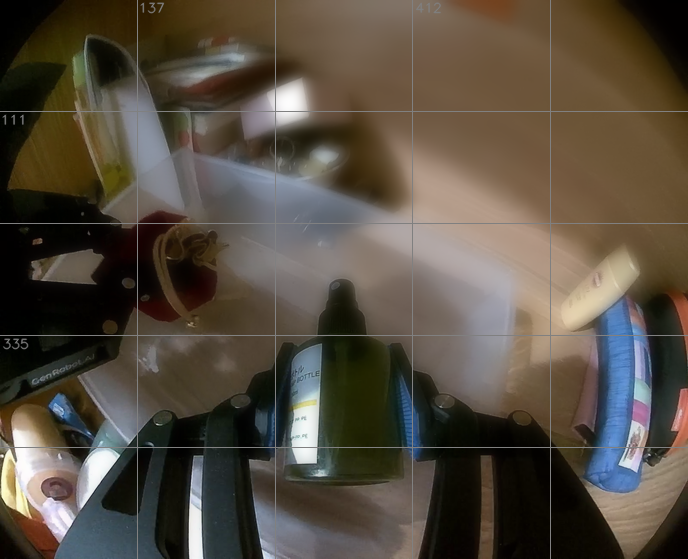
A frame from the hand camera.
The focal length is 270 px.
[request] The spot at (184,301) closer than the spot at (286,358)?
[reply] No
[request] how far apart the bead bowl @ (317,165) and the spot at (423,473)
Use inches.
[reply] 9.1
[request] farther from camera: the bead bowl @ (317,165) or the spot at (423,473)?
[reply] bead bowl @ (317,165)
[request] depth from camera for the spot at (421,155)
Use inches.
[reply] 8.4
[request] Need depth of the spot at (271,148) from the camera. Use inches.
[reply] 7.4
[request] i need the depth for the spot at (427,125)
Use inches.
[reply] 7.5
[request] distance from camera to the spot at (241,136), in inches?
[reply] 8.2
